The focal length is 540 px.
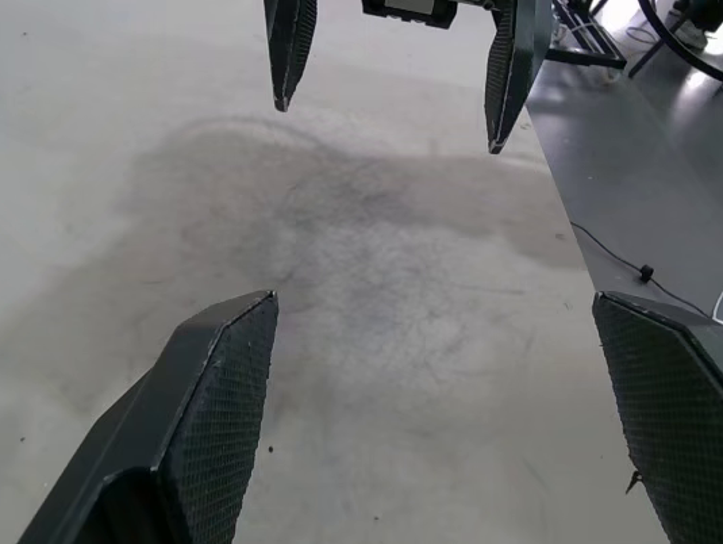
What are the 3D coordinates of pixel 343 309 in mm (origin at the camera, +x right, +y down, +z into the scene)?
(-9, 19, 271)

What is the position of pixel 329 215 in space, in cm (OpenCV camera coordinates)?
(-1.9, -3.3, 31.4)

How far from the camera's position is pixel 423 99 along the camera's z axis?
0.416 m

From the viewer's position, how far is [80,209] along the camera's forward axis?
28.8 cm

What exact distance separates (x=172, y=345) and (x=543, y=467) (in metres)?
0.202

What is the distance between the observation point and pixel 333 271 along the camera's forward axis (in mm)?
287

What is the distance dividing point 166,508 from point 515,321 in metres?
0.246

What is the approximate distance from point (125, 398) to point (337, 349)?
18.7 centimetres

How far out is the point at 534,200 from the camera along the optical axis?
14.03 inches

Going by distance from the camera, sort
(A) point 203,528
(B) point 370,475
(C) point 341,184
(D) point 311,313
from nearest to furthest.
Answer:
(A) point 203,528
(B) point 370,475
(D) point 311,313
(C) point 341,184

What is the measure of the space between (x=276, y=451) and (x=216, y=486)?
153 millimetres

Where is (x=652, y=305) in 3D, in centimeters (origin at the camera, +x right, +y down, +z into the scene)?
(5.0, 0.6, 9.0)

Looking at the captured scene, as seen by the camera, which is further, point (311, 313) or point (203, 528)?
point (311, 313)

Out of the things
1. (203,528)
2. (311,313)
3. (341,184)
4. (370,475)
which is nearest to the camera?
(203,528)

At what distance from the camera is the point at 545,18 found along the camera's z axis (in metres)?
0.176

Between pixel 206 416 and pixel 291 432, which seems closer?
pixel 206 416

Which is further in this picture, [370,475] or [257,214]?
[257,214]

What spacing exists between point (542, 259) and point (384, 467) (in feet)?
0.550

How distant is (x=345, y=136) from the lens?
1.202 feet

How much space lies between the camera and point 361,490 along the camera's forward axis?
0.213 metres

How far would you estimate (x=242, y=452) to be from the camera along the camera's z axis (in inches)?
3.32

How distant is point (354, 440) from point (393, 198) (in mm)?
161

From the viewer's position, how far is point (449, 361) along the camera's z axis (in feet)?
0.853
